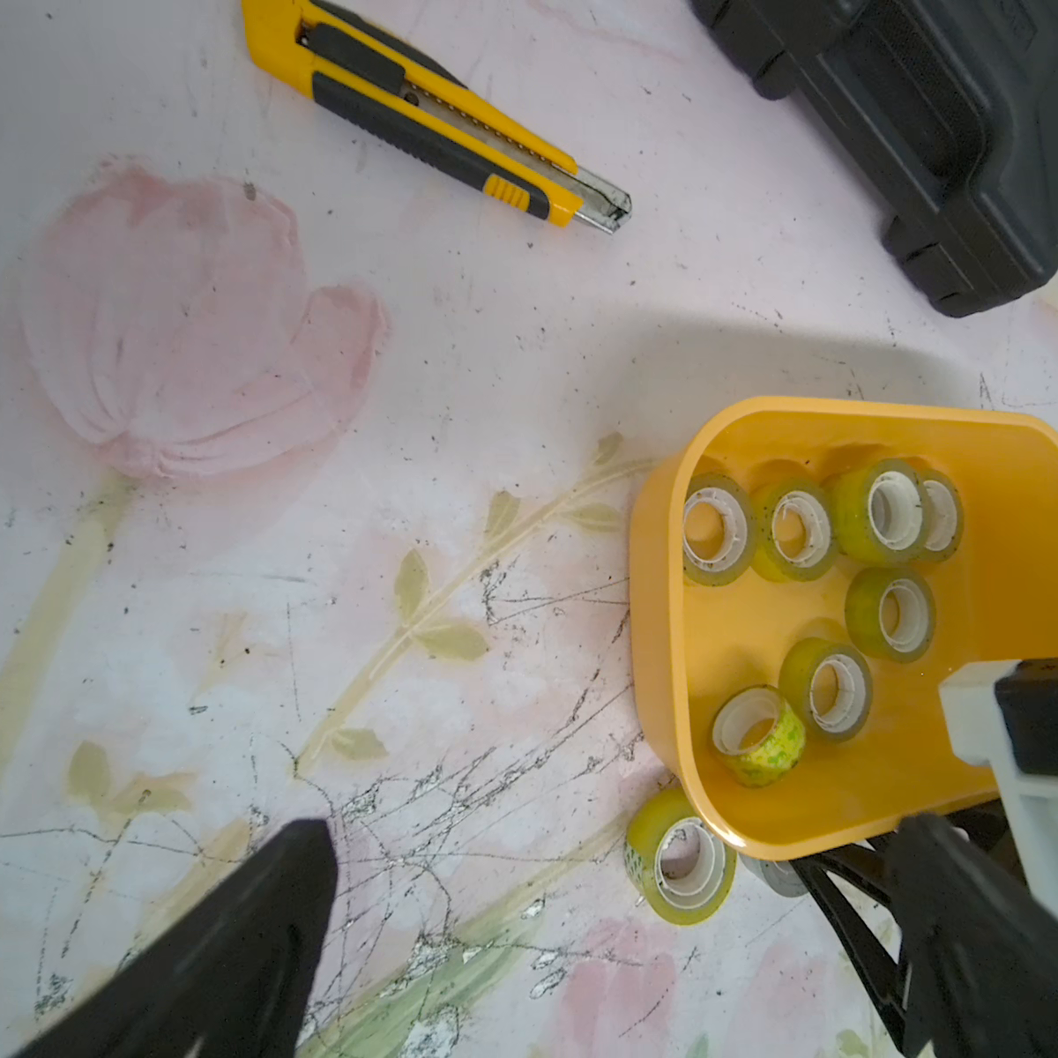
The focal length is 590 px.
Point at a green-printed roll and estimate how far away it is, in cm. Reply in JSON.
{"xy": [821, 659], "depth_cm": 29.3}
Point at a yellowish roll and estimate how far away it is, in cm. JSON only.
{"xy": [874, 494], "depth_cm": 29.7}
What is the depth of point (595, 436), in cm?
26.8
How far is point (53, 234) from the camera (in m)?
0.199
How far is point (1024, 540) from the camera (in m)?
0.317
